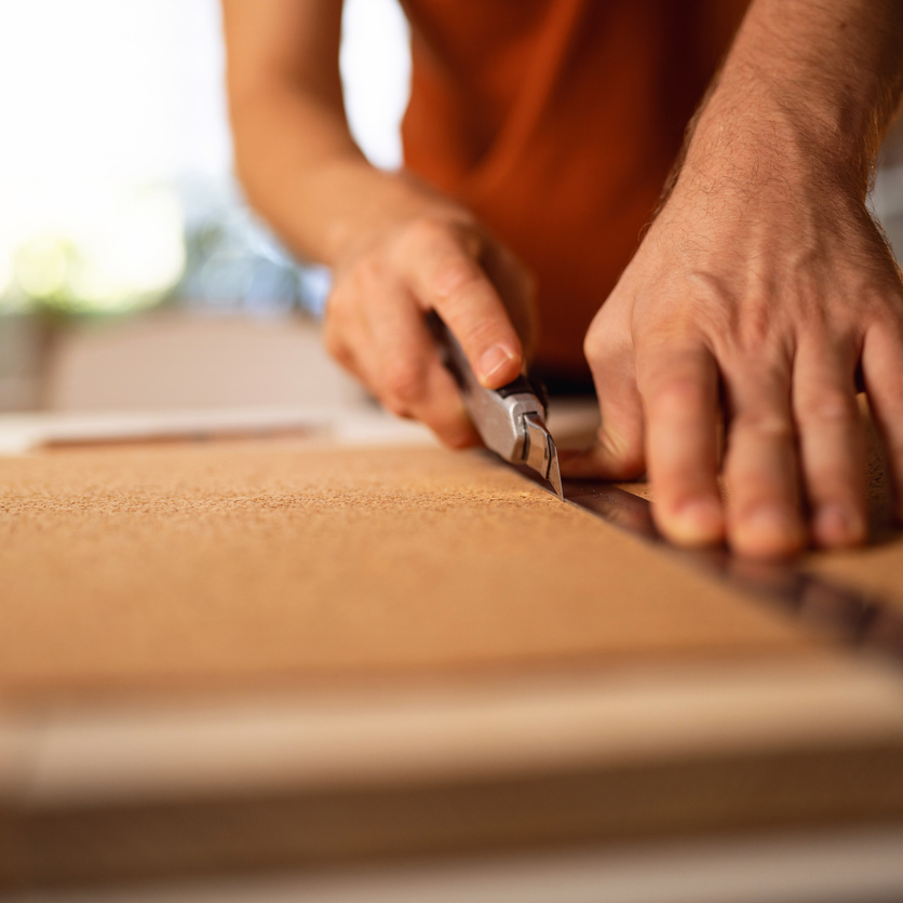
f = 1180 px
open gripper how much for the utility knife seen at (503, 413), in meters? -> To fit around the utility knife seen at (503, 413), the fingers should spread 0.029 m.
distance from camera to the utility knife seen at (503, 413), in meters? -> Measured from the camera, the utility knife seen at (503, 413) is 0.461 m away.
